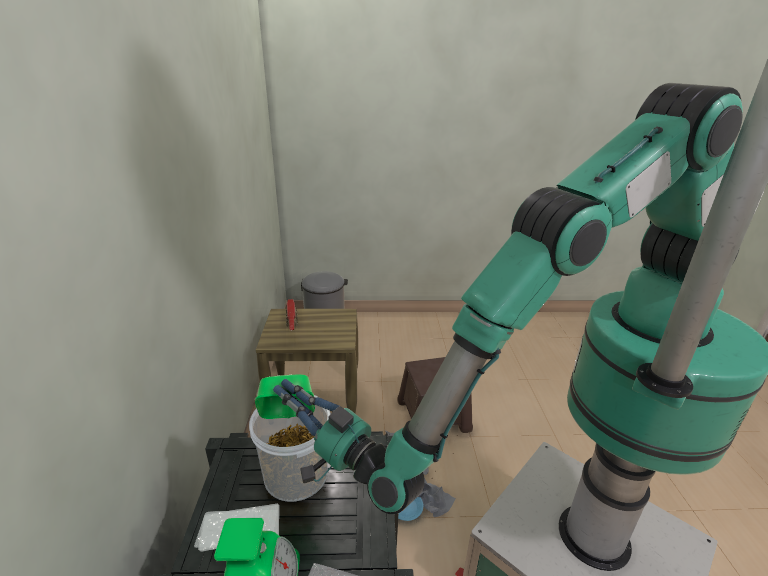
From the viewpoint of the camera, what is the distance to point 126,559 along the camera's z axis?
0.989 m

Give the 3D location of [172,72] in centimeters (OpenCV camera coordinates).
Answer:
(-57.9, -59.0, 121.8)

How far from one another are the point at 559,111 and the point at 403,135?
34.14 inches

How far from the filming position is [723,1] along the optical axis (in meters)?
2.230

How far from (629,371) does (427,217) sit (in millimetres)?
1932

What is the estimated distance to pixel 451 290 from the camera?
9.713 ft

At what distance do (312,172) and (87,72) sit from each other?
1741 mm

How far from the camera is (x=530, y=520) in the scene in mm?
1344

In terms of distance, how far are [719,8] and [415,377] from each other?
2.397 metres

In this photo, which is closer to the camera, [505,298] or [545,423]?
[505,298]

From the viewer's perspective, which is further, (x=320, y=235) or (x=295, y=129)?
(x=320, y=235)

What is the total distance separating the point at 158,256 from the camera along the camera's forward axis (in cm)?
113.8

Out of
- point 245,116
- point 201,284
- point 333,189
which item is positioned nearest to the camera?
point 201,284

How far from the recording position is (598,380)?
965mm

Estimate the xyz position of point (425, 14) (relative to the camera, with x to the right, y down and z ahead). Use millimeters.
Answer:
(207, -1361, 2214)

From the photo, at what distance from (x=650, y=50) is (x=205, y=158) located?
7.564ft

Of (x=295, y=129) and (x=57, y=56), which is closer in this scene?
(x=57, y=56)

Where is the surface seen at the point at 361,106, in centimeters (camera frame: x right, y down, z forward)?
(-12.2, -98.1, 240.5)

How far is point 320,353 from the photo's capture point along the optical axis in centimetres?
190.9

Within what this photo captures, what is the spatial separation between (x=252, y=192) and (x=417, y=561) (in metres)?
1.659

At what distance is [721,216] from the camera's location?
2.125ft

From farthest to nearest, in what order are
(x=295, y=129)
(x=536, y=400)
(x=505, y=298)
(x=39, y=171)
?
(x=295, y=129), (x=536, y=400), (x=39, y=171), (x=505, y=298)

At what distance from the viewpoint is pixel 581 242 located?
63.9cm
